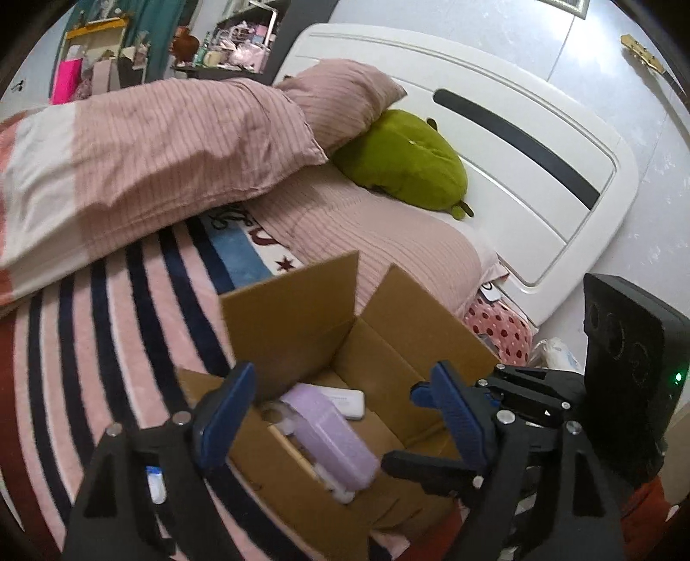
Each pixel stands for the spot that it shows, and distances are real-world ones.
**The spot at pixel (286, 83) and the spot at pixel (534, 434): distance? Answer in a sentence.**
The Euclidean distance from the spot at pixel (286, 83) to the spot at pixel (534, 434) measures 0.617 m.

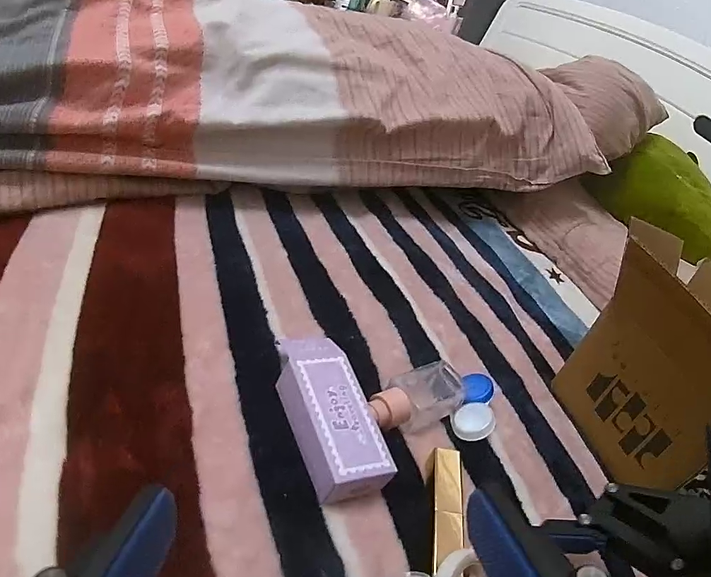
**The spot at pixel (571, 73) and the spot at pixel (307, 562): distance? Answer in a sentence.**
The Euclidean distance from the spot at pixel (571, 73) to the spot at pixel (307, 562) measures 0.801 m.

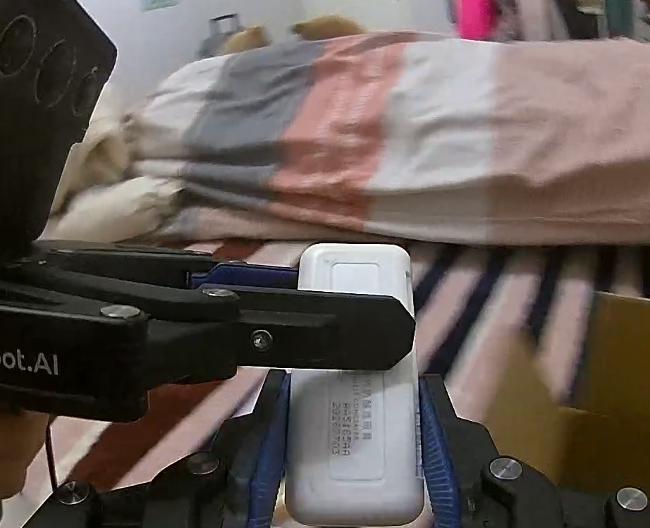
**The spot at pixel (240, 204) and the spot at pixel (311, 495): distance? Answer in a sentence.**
The Euclidean distance from the spot at pixel (240, 204) to the spot at pixel (311, 495) measures 0.610 m.

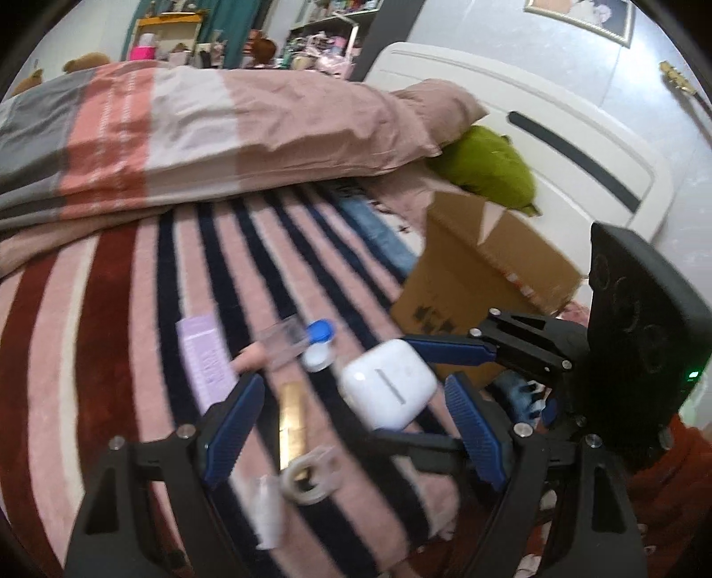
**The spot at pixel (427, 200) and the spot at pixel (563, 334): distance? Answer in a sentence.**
The Euclidean distance from the spot at pixel (427, 200) to the spot at pixel (563, 334) measures 0.491 m.

